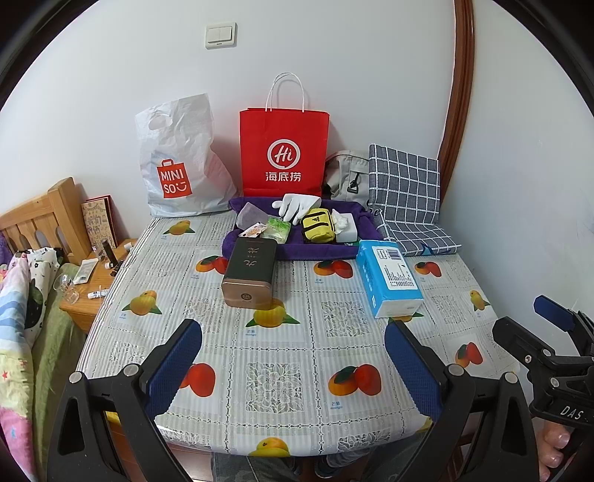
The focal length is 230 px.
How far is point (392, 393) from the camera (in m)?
0.277
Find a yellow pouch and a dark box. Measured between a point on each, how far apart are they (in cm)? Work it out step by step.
Yellow pouch: pixel (317, 230), depth ≈ 50.3 cm
Dark box: pixel (251, 273), depth ≈ 36.0 cm
Offset across the image ≈ 14.7 cm
Depth offset = 50.3 − 36.0 = 14.3 cm
Distance = √(offset across the image² + depth offset²) = √(14.7² + 14.3²) = 20.5 cm
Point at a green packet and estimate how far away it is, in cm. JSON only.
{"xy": [277, 232], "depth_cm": 49.7}
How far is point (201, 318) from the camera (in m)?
0.354
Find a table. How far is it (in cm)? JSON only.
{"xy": [282, 375], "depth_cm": 29.8}
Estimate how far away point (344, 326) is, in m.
0.365
